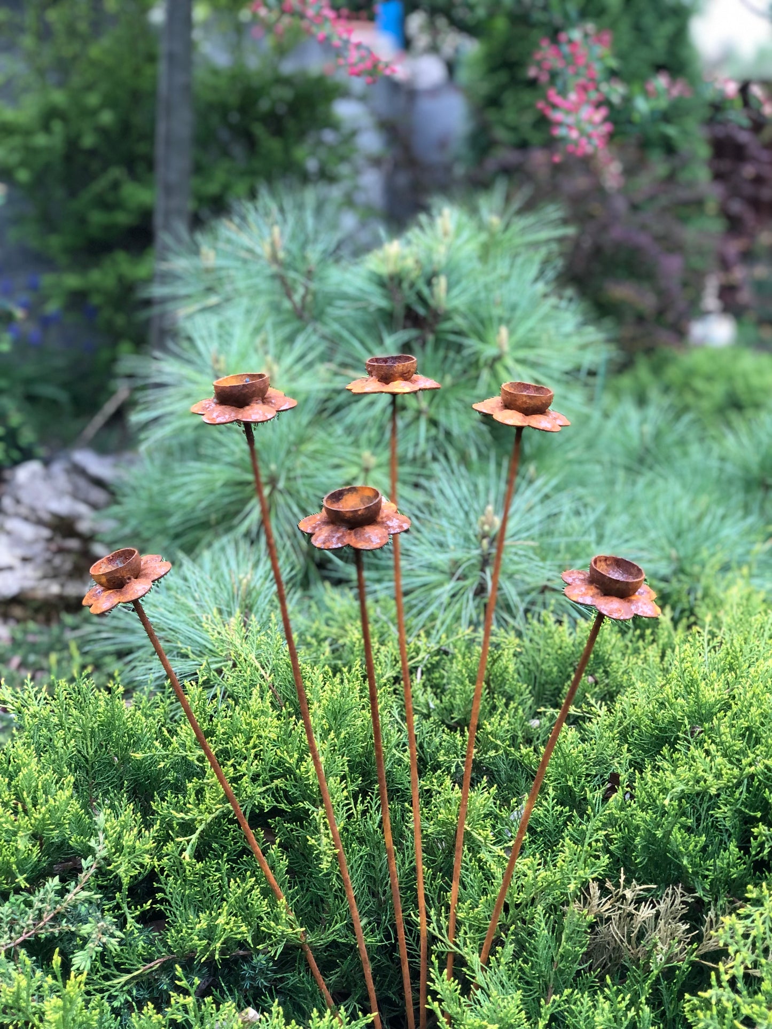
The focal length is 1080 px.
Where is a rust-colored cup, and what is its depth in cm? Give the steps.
Pixel: (353, 505)
Edges: (324, 508), (382, 502)
Span in the image = sqrt((382 - 324)^2 + (508 - 502)^2) = 58 px
Actual span ≈ 4.7 cm
Depth = focal length * actual span / span in the image = 1080 * 4.7 / 58 = 87.5 cm
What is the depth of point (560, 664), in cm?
135.0
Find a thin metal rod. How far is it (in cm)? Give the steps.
Pixel: (476, 696)
Edges: (447, 972), (521, 428)
Span in the image = sqrt((521 - 447)^2 + (972 - 428)^2) = 549 px
Actual span ≈ 50.8 cm
Depth = focal length * actual span / span in the image = 1080 * 50.8 / 549 = 99.9 cm
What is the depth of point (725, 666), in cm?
124.1
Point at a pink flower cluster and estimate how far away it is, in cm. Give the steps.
Pixel: (575, 88)
Edges: (570, 30), (581, 156)
Span in the image = sqrt((581 - 570)^2 + (156 - 30)^2) = 126 px
Actual span ≈ 24.9 cm
Depth = focal length * actual span / span in the image = 1080 * 24.9 / 126 = 213.4 cm
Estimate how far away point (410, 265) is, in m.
1.796
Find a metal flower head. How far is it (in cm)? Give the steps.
Pixel: (354, 520)
Edges: (297, 526), (407, 518)
Span in the image = sqrt((407 - 297)^2 + (526 - 518)^2) = 110 px
Actual span ≈ 8.9 cm
Depth = focal length * actual span / span in the image = 1080 * 8.9 / 110 = 87.4 cm
